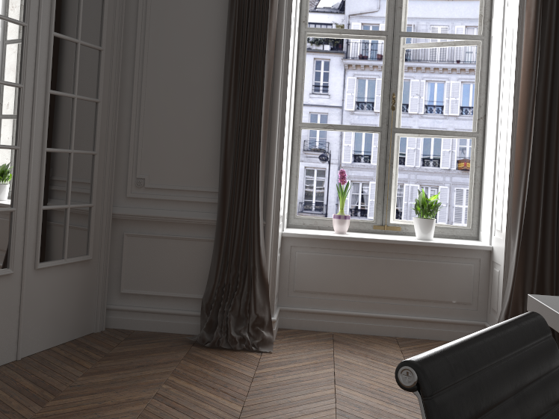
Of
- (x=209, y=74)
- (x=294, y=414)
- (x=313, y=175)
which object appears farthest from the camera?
(x=313, y=175)

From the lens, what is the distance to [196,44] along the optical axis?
14.4 feet

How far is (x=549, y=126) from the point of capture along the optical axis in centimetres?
418

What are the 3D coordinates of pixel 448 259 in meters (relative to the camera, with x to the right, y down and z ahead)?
(1.19, 0.35, 4.71)

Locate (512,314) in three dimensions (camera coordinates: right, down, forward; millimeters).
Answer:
(1469, 661, 4223)

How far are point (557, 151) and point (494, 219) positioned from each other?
28.0 inches

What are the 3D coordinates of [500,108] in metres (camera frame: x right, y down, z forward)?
(1.55, -0.71, 4.58)

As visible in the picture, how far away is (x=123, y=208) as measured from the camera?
14.7 ft

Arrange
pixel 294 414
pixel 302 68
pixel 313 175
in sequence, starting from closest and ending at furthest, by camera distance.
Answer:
pixel 294 414
pixel 302 68
pixel 313 175

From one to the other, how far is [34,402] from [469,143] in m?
5.91

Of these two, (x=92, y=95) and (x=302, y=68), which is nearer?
(x=92, y=95)

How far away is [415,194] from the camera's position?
7842 mm

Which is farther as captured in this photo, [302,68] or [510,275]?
[302,68]

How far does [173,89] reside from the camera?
4.42 m

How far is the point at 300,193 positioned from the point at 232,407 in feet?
15.9

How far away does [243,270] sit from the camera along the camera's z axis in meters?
4.34

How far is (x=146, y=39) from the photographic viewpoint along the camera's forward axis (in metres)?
4.41

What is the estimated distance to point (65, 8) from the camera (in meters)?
3.80

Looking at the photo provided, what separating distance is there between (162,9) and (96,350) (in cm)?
225

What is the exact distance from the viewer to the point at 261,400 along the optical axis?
3320 millimetres

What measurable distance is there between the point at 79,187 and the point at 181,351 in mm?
1189

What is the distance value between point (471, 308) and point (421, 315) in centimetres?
36

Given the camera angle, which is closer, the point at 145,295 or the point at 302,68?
the point at 145,295
